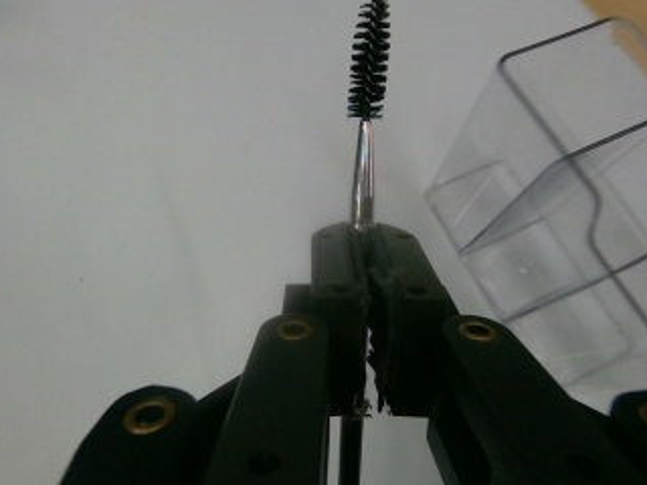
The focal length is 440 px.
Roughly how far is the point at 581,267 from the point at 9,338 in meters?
0.253

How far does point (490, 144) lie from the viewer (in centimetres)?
18.3

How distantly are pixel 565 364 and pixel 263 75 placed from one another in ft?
0.758

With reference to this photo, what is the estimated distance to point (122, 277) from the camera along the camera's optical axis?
8.81 inches

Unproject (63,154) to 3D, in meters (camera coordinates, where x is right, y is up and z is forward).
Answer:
(-0.148, 0.050, 0.247)

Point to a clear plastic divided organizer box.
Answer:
(597, 221)

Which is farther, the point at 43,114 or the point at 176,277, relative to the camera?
the point at 43,114

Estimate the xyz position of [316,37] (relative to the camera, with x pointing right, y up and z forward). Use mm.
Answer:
(-5, 137, 291)

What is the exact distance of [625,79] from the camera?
0.985 feet

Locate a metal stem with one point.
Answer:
(364, 174)

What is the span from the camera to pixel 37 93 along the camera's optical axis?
0.856 ft

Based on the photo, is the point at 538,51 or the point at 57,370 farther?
the point at 57,370

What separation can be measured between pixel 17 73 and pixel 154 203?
128 millimetres

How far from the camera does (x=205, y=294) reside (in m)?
0.224

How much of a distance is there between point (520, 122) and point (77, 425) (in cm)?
22.7

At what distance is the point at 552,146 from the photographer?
151 millimetres

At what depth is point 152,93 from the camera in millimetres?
266

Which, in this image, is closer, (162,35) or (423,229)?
(423,229)

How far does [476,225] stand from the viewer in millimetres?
220
